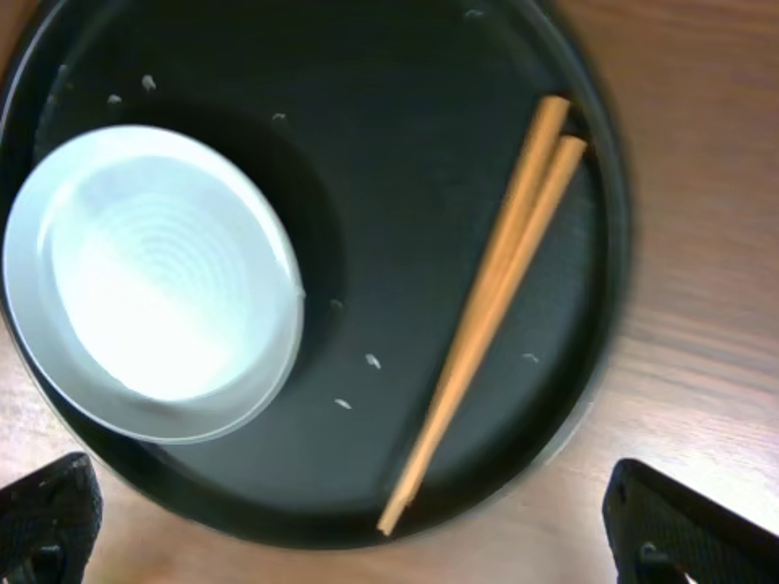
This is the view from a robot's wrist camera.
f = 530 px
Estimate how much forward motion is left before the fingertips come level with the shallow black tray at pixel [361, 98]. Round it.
Approx. 0.22 metres.

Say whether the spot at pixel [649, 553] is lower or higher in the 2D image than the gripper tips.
Lower.

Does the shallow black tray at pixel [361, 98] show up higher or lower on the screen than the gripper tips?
Higher.

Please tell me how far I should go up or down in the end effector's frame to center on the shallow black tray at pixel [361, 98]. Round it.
Up by 0.05 metres.

